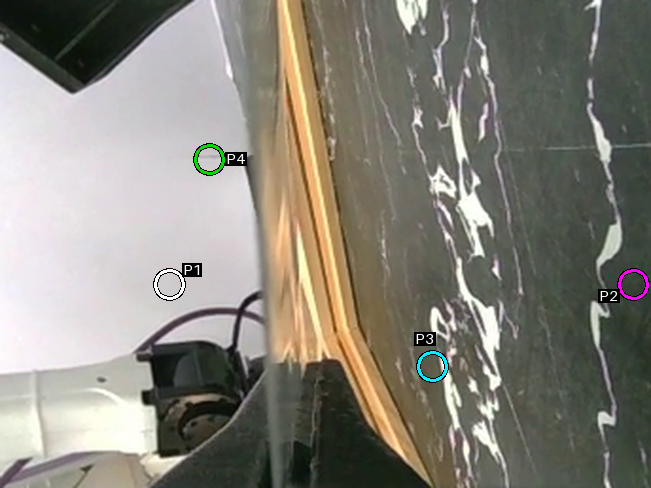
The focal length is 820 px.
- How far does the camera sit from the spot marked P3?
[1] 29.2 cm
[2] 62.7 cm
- [1]
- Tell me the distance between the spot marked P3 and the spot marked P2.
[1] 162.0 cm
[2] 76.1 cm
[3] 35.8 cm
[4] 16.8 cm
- [4]
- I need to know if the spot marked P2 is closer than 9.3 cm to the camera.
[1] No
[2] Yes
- [1]
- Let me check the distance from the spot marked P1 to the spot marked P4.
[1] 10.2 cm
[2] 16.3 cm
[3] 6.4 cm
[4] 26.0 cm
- [2]
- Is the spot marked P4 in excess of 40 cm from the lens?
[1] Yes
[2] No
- [1]
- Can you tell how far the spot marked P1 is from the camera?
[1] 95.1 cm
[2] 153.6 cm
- [1]
